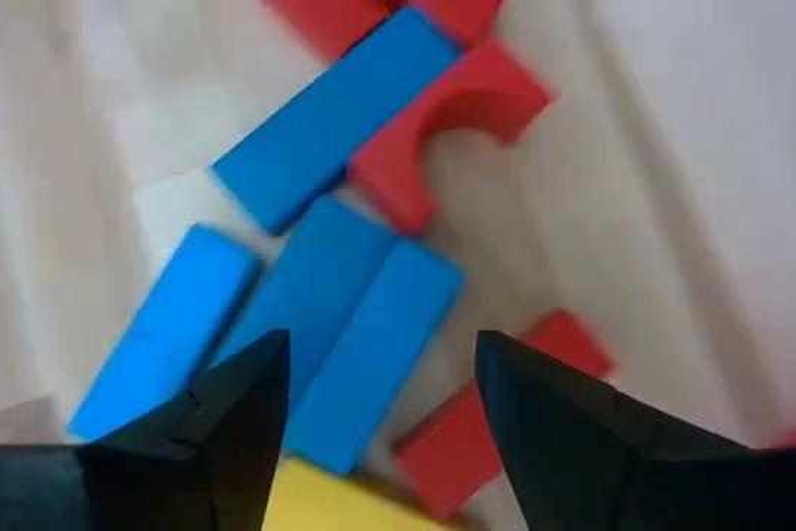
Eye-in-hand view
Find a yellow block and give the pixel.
<316, 503>
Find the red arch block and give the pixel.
<448, 124>
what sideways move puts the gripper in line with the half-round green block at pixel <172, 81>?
Not in frame
